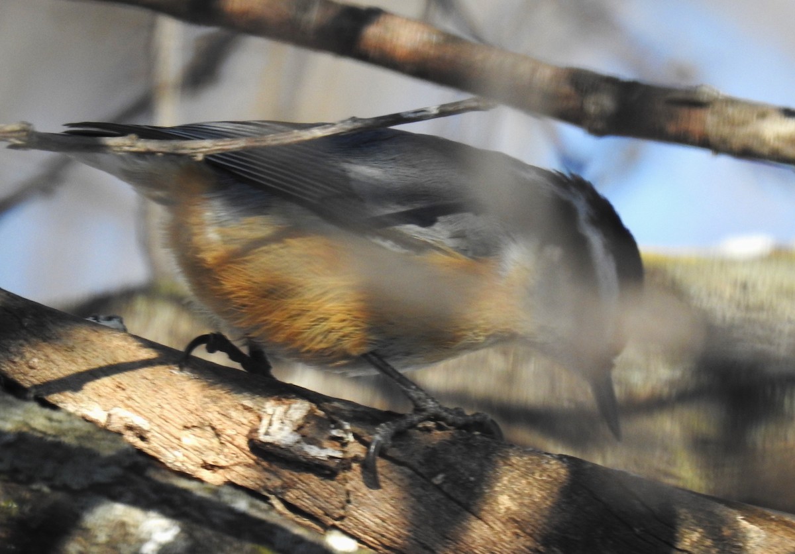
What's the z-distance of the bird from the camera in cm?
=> From the lens, the bird is about 20.6 cm away.
